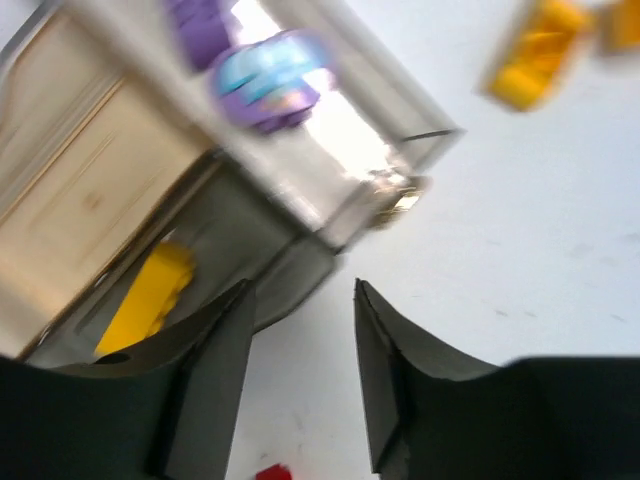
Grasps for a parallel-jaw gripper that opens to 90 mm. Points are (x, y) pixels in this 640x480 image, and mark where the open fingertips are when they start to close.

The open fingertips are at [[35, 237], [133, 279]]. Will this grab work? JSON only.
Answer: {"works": false, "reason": "finger_hits_object"}

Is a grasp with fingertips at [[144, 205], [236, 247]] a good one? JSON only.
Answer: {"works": false, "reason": "slips"}

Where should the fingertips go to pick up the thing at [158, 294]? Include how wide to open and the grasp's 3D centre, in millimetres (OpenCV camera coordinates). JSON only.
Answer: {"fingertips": [[123, 273], [194, 310]], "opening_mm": 46, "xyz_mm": [-94, 28, 230]}

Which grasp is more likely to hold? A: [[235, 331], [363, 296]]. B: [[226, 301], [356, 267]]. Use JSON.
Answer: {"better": "B", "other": "slips"}

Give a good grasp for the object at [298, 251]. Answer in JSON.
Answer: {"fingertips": [[300, 205], [349, 263]]}

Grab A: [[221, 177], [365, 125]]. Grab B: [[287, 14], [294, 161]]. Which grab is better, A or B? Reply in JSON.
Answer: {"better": "B", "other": "misses"}

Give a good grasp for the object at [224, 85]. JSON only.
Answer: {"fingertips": [[258, 29], [291, 150]]}

